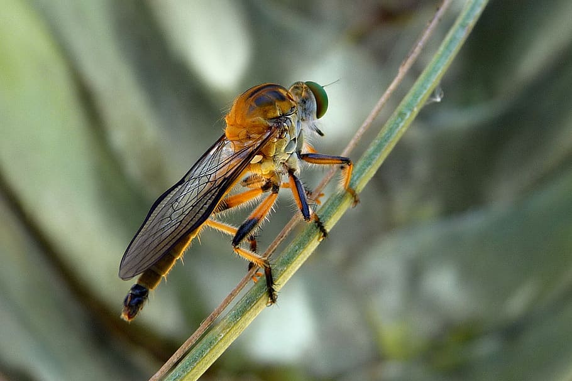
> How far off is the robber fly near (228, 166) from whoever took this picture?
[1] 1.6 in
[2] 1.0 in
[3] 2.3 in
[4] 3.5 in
[3] 2.3 in
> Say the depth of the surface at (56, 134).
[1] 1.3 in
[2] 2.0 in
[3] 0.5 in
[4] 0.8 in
[2] 2.0 in
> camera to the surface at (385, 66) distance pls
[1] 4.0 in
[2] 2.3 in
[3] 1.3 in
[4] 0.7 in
[2] 2.3 in
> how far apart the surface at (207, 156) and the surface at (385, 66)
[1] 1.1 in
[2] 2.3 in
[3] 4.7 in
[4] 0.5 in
[4] 0.5 in
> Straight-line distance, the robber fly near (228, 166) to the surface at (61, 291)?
0.6 in.
